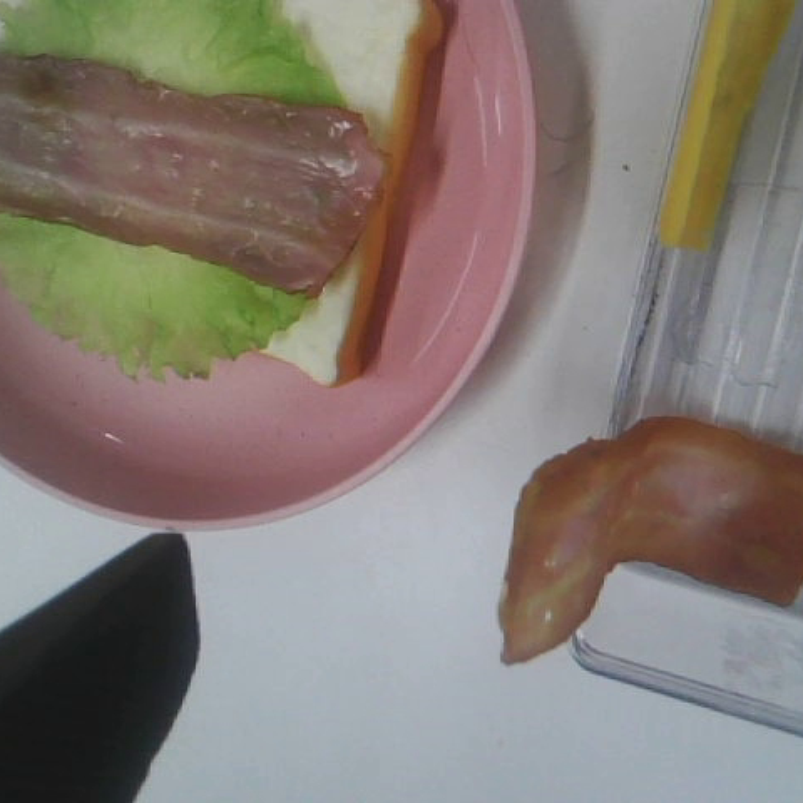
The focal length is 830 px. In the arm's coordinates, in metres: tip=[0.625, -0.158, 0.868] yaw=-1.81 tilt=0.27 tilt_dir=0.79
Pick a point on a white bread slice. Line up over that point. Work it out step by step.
White bread slice: pixel (372, 42)
Going straight down, the gripper lands at: (552, 475)
Gap right in the image ≈ -0.060 m
Gap up in the image ≈ 0.091 m
Image right, in the arm's axes = (cos(yaw), sin(yaw)) = (cos(-1.81), sin(-1.81)) = (-0.237, -0.972)
Image up, in the arm's axes = (-sin(yaw), cos(yaw)) = (0.972, -0.237)
Move = gap right × image right + gap up × image up = -0.060 × (-0.237, -0.972) + 0.091 × (0.972, -0.237) = (0.103, 0.037) m
Goal = tip + move = (0.625, -0.158) + (0.103, 0.037) = (0.728, -0.121) m
Distance to move = √(0.103² + 0.037²) = 0.109 m
Lined up already (within 0.02 m)? 0.109 ≥ 0.02, so no
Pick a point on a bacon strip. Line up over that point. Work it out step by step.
Bacon strip: pixel (260, 188)
Going straight down, the gripper lands at: (552, 475)
Gap right in the image ≈ -0.087 m
Gap up in the image ≈ 0.054 m
Image right, in the arm's axes = (cos(yaw), sin(yaw)) = (cos(-1.81), sin(-1.81)) = (-0.237, -0.972)
Image up, in the arm's axes = (-sin(yaw), cos(yaw)) = (0.972, -0.237)
Move = gap right × image right + gap up × image up = -0.087 × (-0.237, -0.972) + 0.054 × (0.972, -0.237) = (0.073, 0.072) m
Goal = tip + move = (0.625, -0.158) + (0.073, 0.072) = (0.698, -0.086) m
Distance to move = √(0.073² + 0.072²) = 0.103 m
Lined up already (within 0.02 m)? 0.103 ≥ 0.02, so no
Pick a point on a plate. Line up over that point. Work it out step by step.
Plate: pixel (241, 447)
Going straight down, the gripper lands at: (552, 475)
Gap right in the image ≈ -0.104 m
Gap up in the image ≈ -0.023 m, ignoring height (the point only appears above the landing spot because of the viewpoint)
Image right, in the arm's axes = (cos(yaw), sin(yaw)) = (cos(-1.81), sin(-1.81)) = (-0.237, -0.972)
Image up, in the arm's axes = (-sin(yaw), cos(yaw)) = (0.972, -0.237)
Move = gap right × image right + gap up × image up = -0.104 × (-0.237, -0.972) + (-0.023) × (0.972, -0.237) = (0.002, 0.107) m
Goal = tip + move = (0.625, -0.158) + (0.002, 0.107) = (0.627, -0.051) m
Distance to move = √(0.002² + 0.107²) = 0.107 m
Lined up already (within 0.02 m)? 0.107 ≥ 0.02, so no
